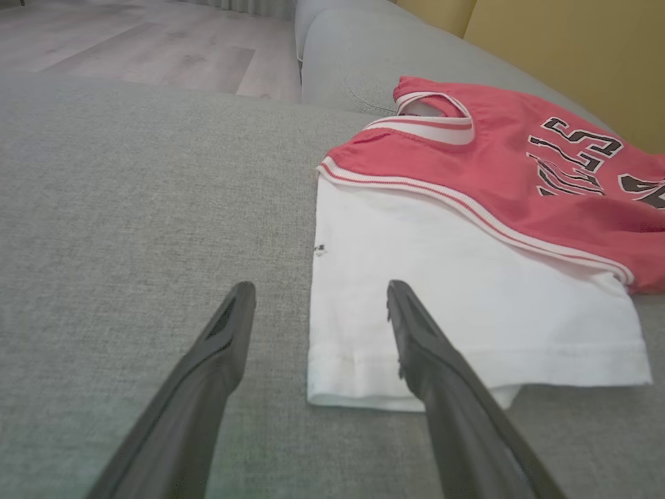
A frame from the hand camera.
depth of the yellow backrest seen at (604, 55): 0.75 meters
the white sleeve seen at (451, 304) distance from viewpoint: 0.14 meters
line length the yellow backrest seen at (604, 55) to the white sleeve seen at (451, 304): 0.93 meters
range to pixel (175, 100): 0.27 meters
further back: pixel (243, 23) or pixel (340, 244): pixel (243, 23)
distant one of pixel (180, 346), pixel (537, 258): pixel (537, 258)
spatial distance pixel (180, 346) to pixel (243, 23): 3.09 meters
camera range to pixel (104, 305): 0.11 meters
